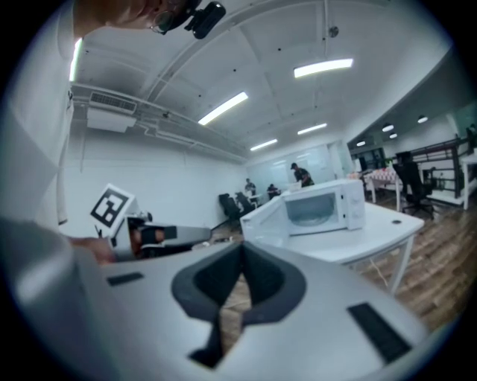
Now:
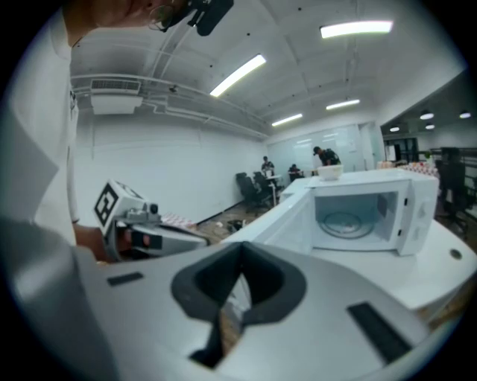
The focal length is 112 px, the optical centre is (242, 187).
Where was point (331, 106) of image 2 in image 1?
[302, 131]
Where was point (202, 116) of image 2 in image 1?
[188, 141]
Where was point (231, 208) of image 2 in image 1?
[216, 228]
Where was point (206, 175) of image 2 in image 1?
[190, 196]
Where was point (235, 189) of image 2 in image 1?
[219, 210]
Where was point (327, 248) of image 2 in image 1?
[299, 233]
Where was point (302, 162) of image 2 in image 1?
[279, 181]
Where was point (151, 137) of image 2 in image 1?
[140, 158]
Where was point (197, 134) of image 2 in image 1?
[182, 157]
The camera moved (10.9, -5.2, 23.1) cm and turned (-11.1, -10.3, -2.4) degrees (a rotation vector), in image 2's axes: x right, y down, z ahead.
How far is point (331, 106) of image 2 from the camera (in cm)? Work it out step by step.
Same point in image 1: (302, 131)
Lens distortion: too large to triangulate
Depth by eye ≈ 278.8 cm
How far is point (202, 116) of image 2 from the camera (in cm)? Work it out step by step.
Same point in image 1: (188, 141)
Lens distortion: too large to triangulate
Depth by eye ≈ 256.6 cm
